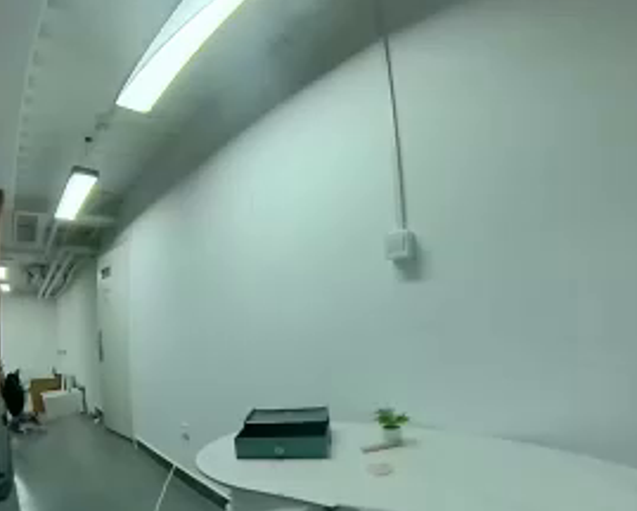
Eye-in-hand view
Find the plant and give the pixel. (x=391, y=422)
